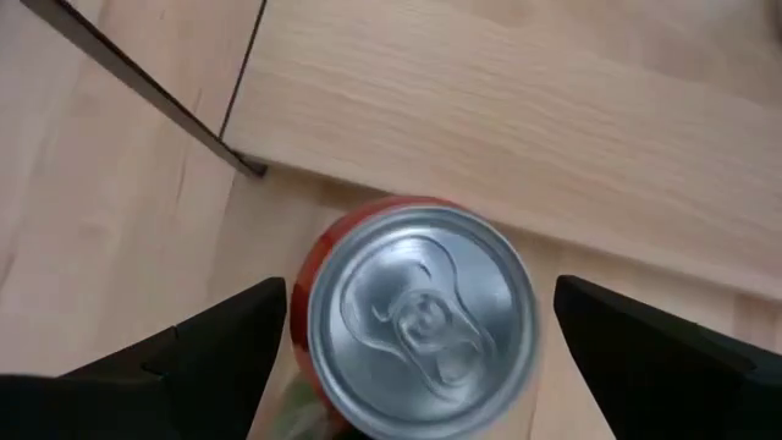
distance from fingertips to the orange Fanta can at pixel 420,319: 0.6 inches.
